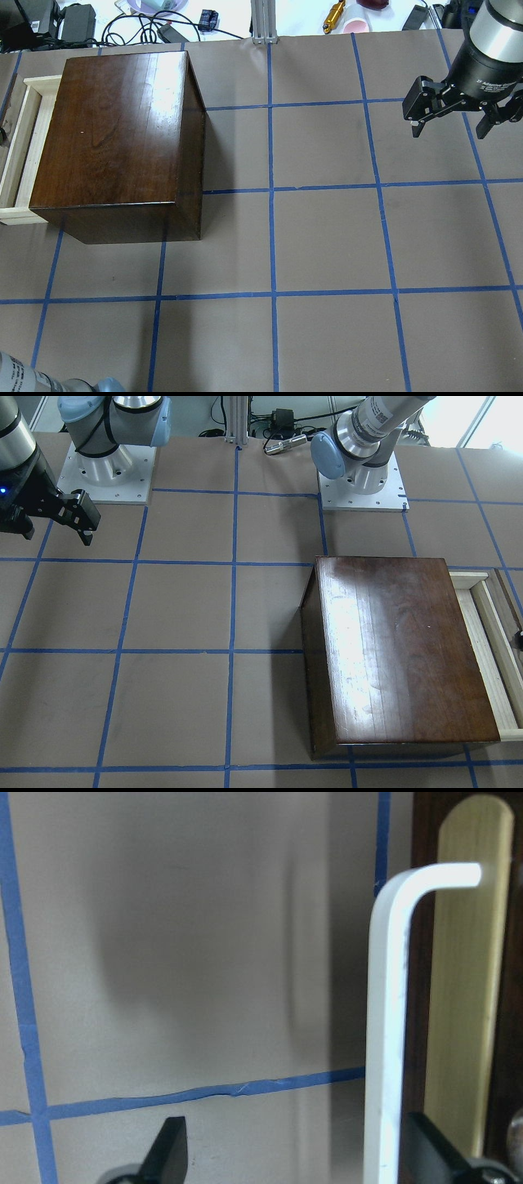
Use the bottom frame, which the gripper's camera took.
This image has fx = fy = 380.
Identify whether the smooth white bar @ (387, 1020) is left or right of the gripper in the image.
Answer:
right
